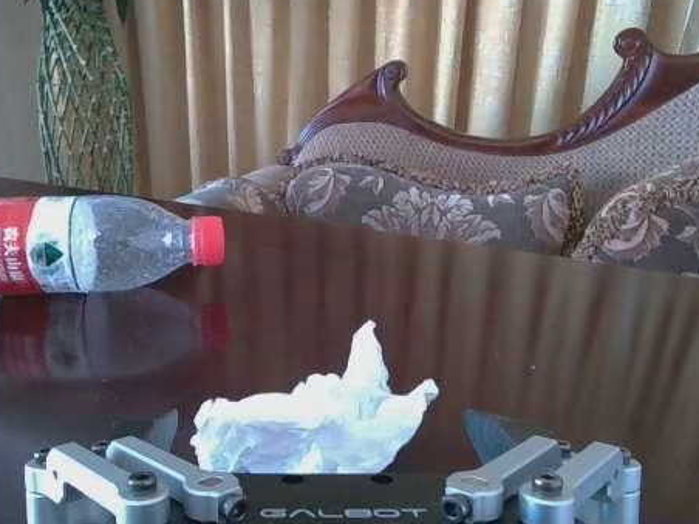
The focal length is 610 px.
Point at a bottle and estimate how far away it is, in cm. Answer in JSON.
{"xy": [54, 243], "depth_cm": 35.8}
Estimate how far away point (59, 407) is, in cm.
27.2
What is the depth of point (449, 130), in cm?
160.8
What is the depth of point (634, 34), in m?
1.350
